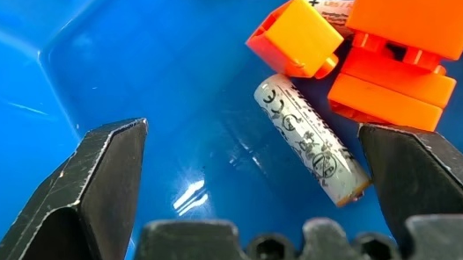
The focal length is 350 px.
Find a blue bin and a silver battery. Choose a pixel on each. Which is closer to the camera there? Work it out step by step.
Blue bin: pixel (95, 18), depth ≈ 19.2 cm
Silver battery: pixel (341, 176), depth ≈ 11.4 cm
Depths: 11.4 < 19.2
Answer: silver battery
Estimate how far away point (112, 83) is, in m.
0.179
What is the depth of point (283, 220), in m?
0.133
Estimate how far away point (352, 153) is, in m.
0.128
